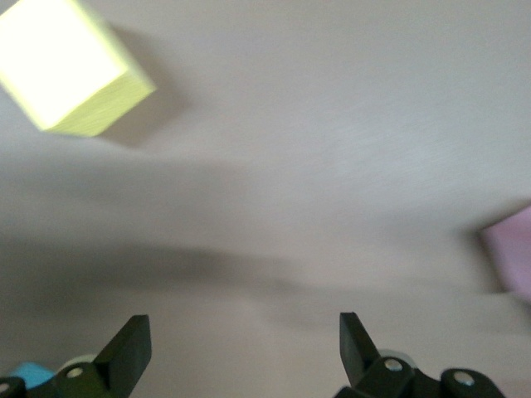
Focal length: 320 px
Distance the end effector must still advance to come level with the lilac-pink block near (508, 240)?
That'd be 0.107 meters.
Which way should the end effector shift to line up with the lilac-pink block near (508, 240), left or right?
Right, that's it.
